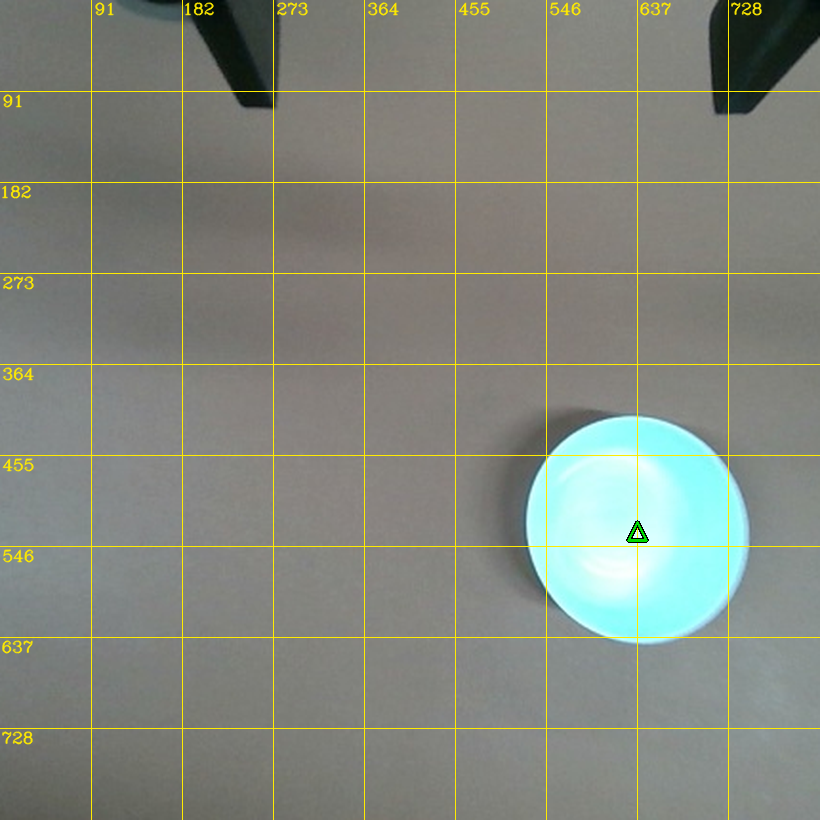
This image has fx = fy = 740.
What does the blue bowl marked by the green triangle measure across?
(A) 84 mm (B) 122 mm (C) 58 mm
B

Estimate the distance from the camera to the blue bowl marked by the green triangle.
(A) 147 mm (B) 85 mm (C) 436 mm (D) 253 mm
C

